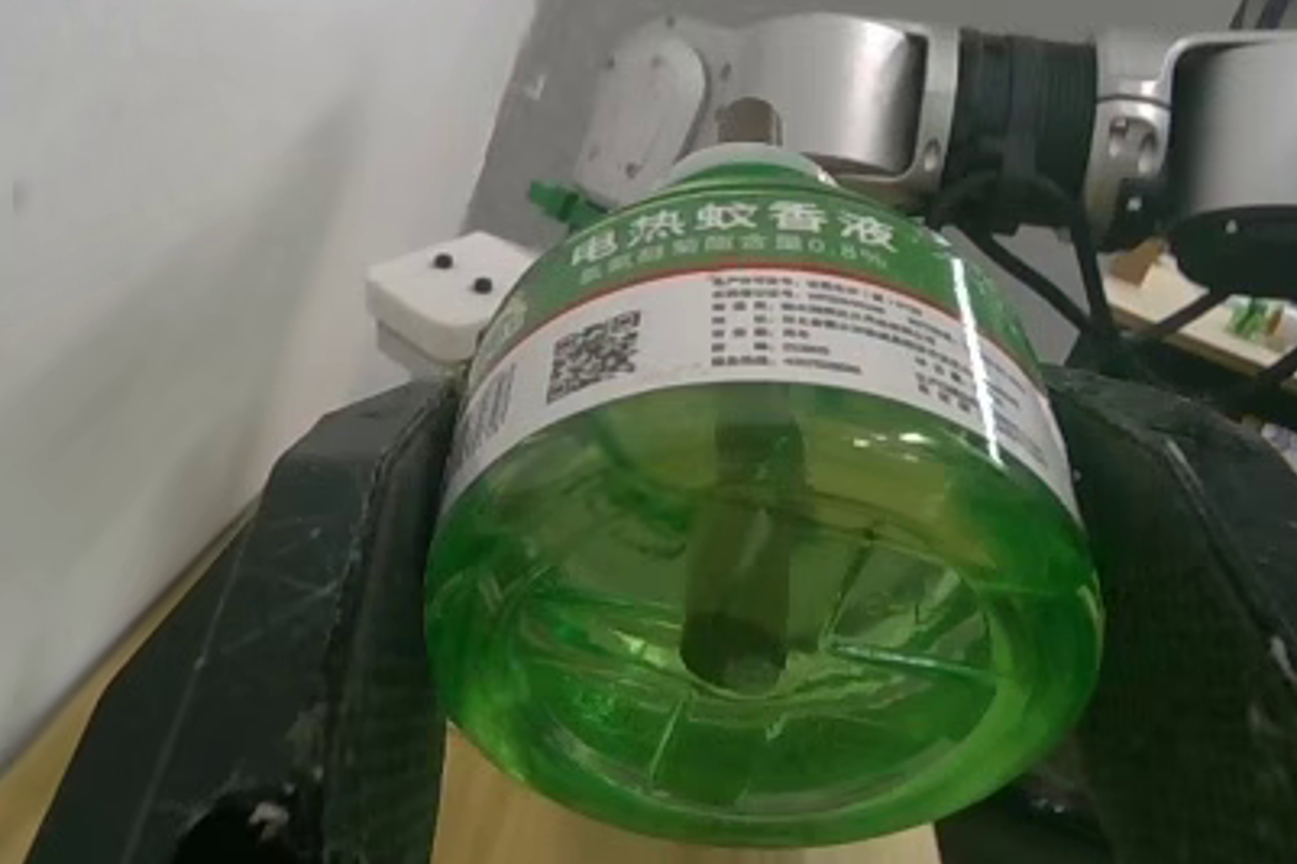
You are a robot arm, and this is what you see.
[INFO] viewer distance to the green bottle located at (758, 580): 7.6 centimetres
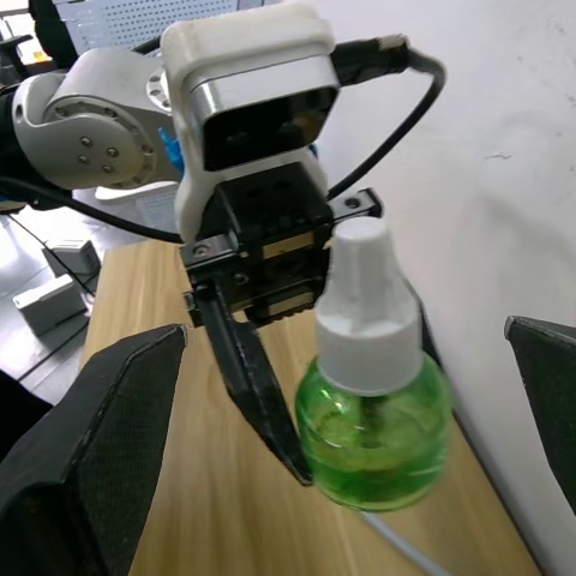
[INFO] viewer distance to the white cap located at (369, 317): 10.9 centimetres
